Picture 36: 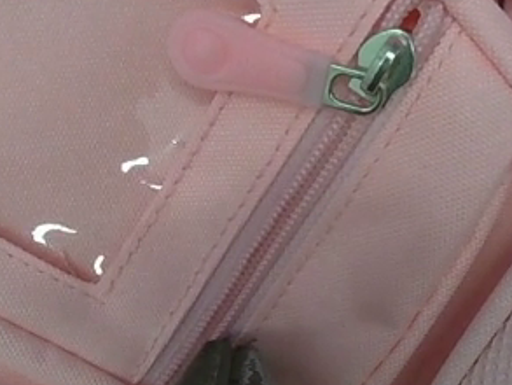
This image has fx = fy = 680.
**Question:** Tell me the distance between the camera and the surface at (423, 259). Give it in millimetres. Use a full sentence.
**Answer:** The depth of the surface at (423, 259) is 128 mm.

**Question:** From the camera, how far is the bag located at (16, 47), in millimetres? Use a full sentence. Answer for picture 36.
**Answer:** Measured from the camera, the bag located at (16, 47) is 124 mm away.

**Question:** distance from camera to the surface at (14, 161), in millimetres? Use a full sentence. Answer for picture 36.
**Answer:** Seen from the camera, the surface at (14, 161) lies at a depth of 129 mm.

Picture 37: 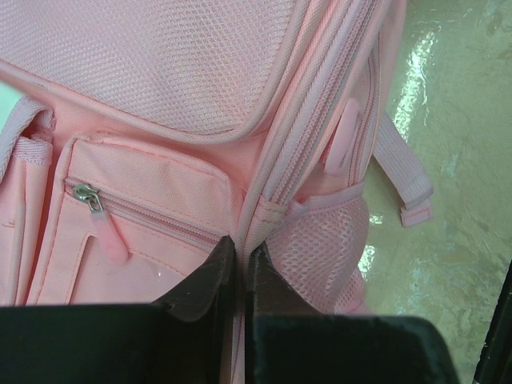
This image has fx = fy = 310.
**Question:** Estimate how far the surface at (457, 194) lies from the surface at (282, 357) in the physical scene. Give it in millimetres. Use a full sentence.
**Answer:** The surface at (282, 357) and the surface at (457, 194) sit about 293 mm from each other.

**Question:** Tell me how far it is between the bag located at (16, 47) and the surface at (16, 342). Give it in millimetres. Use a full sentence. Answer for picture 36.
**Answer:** Measured point to point, the bag located at (16, 47) and the surface at (16, 342) are 56 mm apart.

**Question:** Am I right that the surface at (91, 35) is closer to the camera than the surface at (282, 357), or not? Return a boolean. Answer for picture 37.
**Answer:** False

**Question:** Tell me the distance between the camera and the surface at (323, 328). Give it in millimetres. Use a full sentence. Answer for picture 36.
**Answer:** The camera is separated from the surface at (323, 328) by 134 mm.

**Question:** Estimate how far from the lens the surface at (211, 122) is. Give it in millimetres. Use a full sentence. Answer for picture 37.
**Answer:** The distance between the lens and the surface at (211, 122) is 127 mm.

